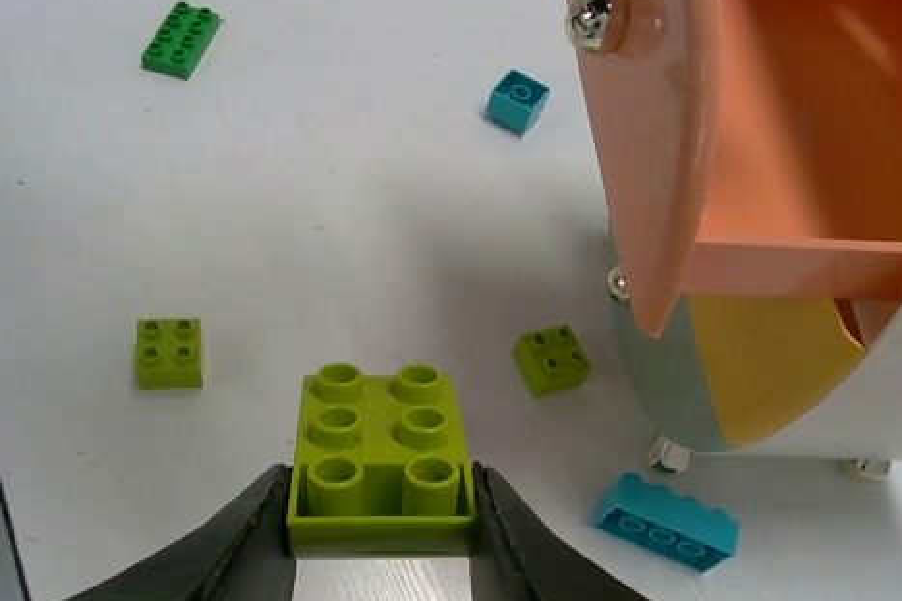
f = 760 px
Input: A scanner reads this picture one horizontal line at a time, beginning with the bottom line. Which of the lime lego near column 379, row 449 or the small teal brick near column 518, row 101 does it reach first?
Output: the lime lego
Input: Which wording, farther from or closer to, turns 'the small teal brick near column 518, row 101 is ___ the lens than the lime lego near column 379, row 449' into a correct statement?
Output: farther from
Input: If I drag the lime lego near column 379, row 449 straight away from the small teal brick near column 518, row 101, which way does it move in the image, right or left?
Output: left
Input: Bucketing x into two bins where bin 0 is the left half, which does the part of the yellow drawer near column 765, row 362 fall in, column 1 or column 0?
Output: column 1
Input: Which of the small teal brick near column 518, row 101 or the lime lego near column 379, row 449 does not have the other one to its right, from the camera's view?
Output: the small teal brick
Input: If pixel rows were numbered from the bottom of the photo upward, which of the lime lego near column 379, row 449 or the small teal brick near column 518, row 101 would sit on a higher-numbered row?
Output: the small teal brick
